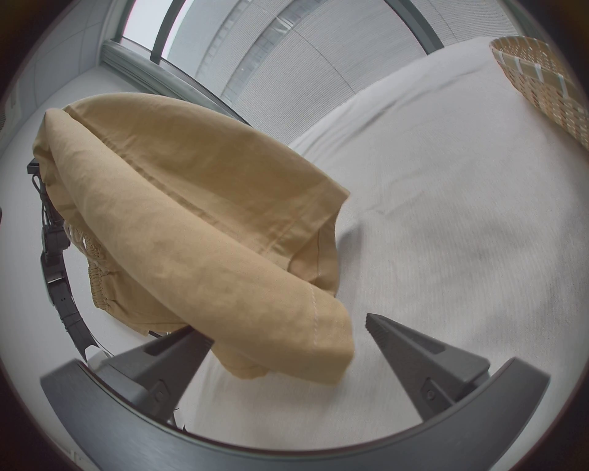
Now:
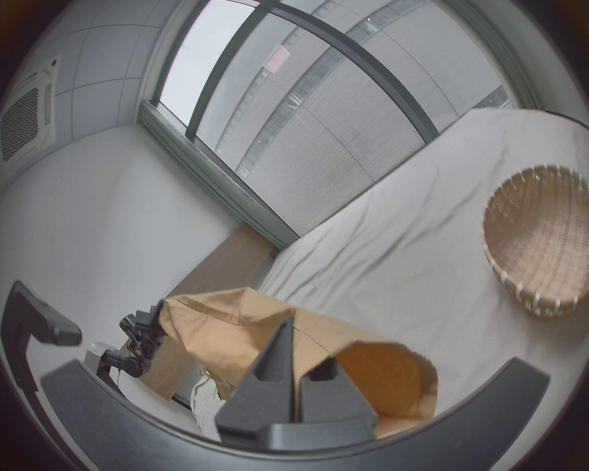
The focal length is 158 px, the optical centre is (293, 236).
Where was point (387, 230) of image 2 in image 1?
[374, 106]
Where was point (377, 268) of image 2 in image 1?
[359, 135]
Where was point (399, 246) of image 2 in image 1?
[388, 112]
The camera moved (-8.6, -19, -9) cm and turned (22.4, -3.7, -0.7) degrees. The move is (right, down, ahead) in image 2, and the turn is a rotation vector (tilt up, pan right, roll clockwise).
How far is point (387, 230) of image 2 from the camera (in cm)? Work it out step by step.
In image 1: (374, 106)
Lens distortion: too large to triangulate
Depth ≈ 53.3 cm
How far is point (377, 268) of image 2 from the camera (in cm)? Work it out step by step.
In image 1: (359, 135)
Lens distortion: too large to triangulate
Depth ≈ 44.3 cm
